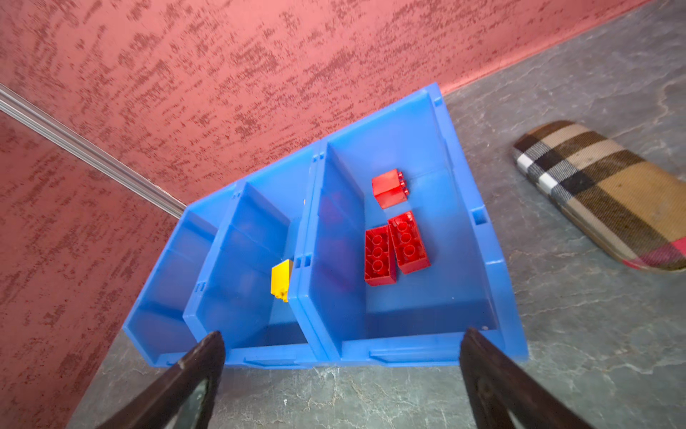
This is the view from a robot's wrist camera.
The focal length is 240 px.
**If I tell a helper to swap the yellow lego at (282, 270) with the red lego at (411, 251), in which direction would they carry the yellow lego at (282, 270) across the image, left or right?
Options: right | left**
right

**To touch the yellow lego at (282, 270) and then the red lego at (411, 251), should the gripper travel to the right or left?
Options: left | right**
right

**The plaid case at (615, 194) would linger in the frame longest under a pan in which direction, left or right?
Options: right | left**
right

